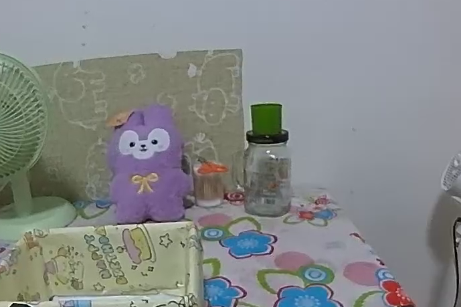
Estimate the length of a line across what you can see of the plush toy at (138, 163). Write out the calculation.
Actual span ~ 12.9 cm
Edge pixels: (109, 166), (181, 161)
Apparent span = sqrt((181 - 109)**2 + (166 - 161)**2) = 72 px
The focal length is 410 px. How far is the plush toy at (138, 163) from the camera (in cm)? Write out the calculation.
Depth = focal length * actual span / apparent span = 410 * 12.9 / 72 = 73.5 cm
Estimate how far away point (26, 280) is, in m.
0.404
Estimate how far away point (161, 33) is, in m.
0.734
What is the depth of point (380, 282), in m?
0.477
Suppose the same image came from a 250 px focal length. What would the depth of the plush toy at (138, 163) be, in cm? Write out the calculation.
Depth = focal length * actual span / apparent span = 250 * 12.9 / 72 = 44.8 cm
